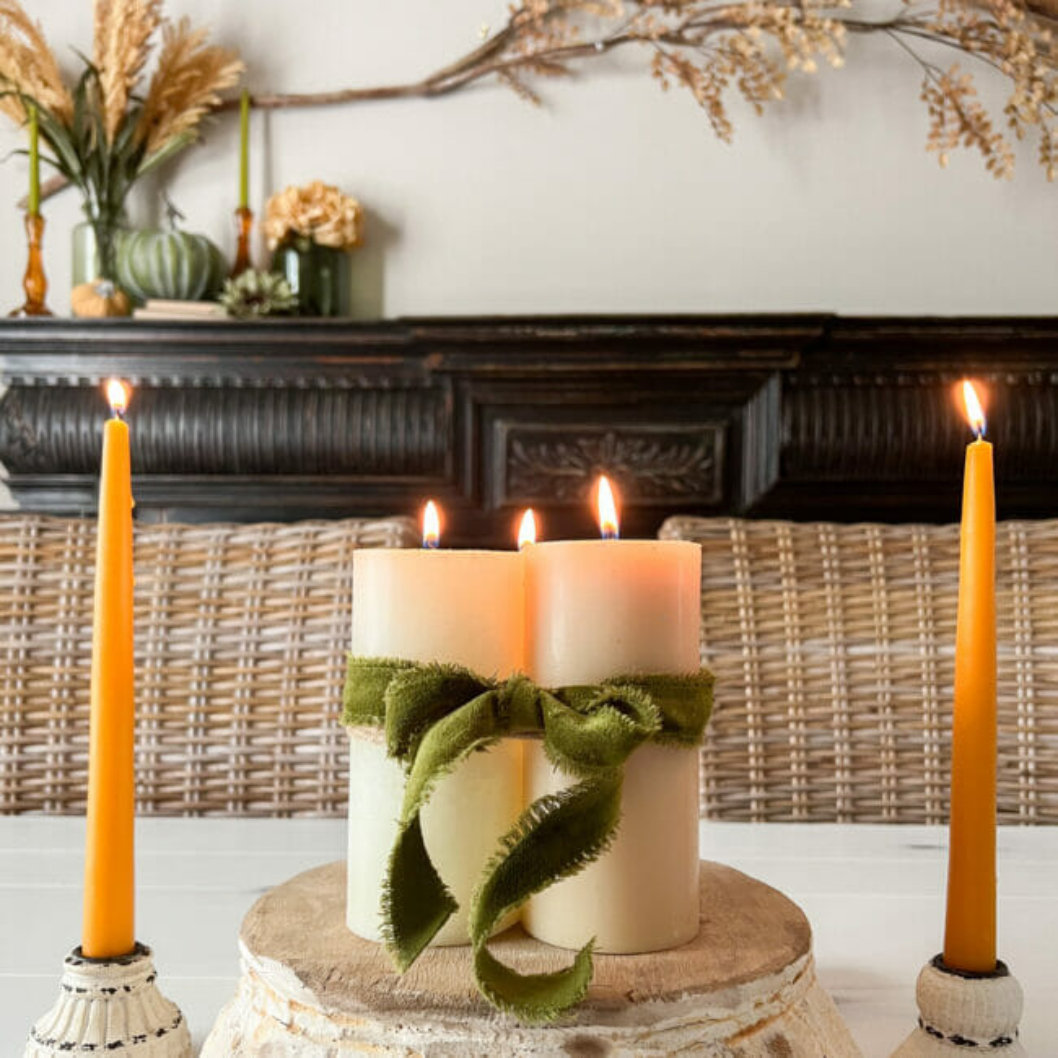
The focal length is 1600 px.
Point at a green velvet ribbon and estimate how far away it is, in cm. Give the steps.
Location: (544, 829)
Edge pixels: (404, 969), (557, 689)
Apparent size = √((557 − 404)² + (969 − 689)²) = 319 px
True size ≈ 12.9 cm
Distance = focal length × true size / apparent size = 1600 × 12.9 / 319 = 64.7 cm
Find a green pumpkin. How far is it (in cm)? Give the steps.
Location: (170, 266)
Edge pixels: (118, 259), (225, 271)
Apparent size = √((225 − 118)² + (271 − 259)²) = 108 px
True size ≈ 15.9 cm
Distance = focal length × true size / apparent size = 1600 × 15.9 / 108 = 235.6 cm
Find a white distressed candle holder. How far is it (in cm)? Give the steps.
Location: (964, 1013)
Edge pixels: (892, 1053), (1023, 1003)
Apparent size = √((1023 − 892)² + (1053 − 1003)²) = 140 px
True size ≈ 5.8 cm
Distance = focal length × true size / apparent size = 1600 × 5.8 / 140 = 66.3 cm
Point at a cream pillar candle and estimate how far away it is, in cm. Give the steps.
Location: (660, 782)
Edge pixels: (611, 541), (630, 951)
Apparent size = √((630 − 611)² + (951 − 541)²) = 410 px
True size ≈ 17.7 cm
Distance = focal length × true size / apparent size = 1600 × 17.7 / 410 = 69.1 cm
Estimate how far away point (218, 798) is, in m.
1.509
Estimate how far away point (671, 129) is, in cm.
247.0
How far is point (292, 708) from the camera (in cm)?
152.8
